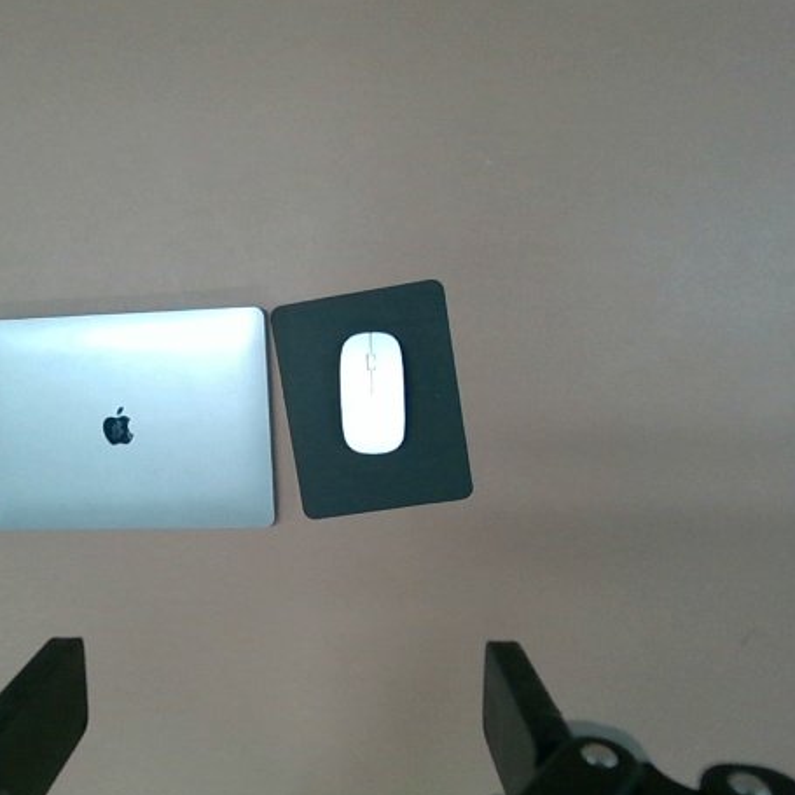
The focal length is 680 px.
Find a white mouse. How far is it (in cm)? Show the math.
Pixel: (374, 407)
Opposite edges: (373, 332), (373, 453)
Size in the image = 453 − 332 = 121 px
True size ≈ 11.1 cm
Distance from the camera = focal length × true size ÷ size in the image = 680 × 11.1 ÷ 121 = 62.4 cm
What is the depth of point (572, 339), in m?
0.62
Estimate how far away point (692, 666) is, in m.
0.64
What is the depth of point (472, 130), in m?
0.61
